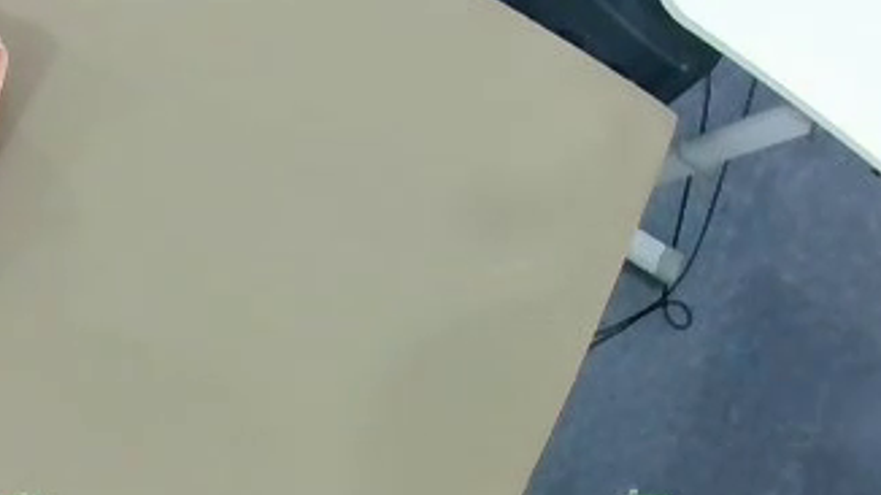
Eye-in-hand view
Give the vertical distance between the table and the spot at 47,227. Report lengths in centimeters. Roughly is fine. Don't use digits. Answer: Zero centimetres
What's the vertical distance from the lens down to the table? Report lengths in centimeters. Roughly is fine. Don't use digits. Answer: Sixty-seven centimetres
